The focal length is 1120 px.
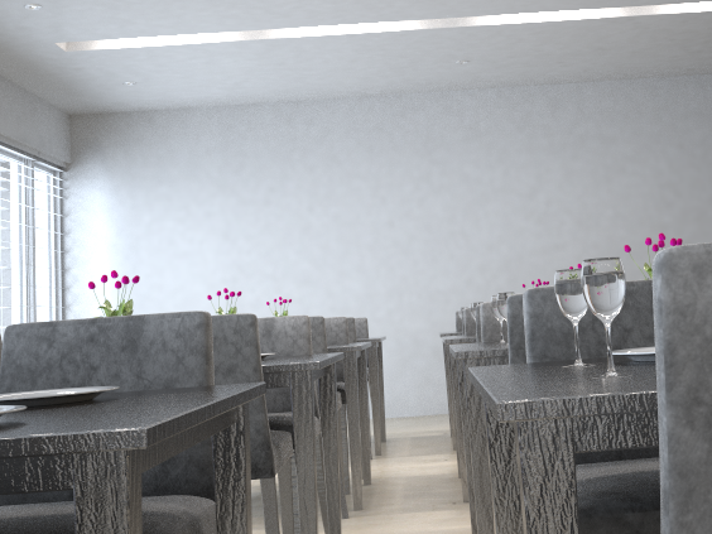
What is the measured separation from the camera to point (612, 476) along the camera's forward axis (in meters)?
1.70

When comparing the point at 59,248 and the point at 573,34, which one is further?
the point at 59,248

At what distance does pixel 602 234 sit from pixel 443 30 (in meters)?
2.53

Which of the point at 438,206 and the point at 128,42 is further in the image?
the point at 438,206

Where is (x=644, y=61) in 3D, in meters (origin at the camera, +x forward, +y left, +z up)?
(8.02, -2.13, 1.51)

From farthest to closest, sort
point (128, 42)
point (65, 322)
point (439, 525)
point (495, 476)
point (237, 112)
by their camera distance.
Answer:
1. point (237, 112)
2. point (128, 42)
3. point (439, 525)
4. point (65, 322)
5. point (495, 476)

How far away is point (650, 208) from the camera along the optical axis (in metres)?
8.60

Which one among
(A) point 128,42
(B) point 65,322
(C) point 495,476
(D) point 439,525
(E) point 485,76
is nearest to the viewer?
(C) point 495,476

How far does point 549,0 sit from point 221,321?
4265 mm

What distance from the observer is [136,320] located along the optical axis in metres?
2.04

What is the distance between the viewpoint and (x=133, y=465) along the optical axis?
1131 mm

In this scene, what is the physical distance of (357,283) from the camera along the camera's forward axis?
28.6ft

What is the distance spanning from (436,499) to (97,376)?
2.80m

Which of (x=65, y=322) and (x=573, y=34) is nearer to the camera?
(x=65, y=322)

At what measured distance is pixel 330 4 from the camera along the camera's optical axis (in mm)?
6174

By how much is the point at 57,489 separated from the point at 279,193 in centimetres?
770

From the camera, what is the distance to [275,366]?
9.13ft

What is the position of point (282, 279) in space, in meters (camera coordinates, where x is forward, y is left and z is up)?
(8.75, 0.56, -0.09)

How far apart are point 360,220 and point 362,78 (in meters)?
1.18

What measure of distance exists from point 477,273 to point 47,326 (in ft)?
22.2

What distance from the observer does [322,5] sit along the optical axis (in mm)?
6193

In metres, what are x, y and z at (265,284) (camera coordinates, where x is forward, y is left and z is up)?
(8.76, 0.69, -0.13)

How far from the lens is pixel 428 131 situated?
874 cm
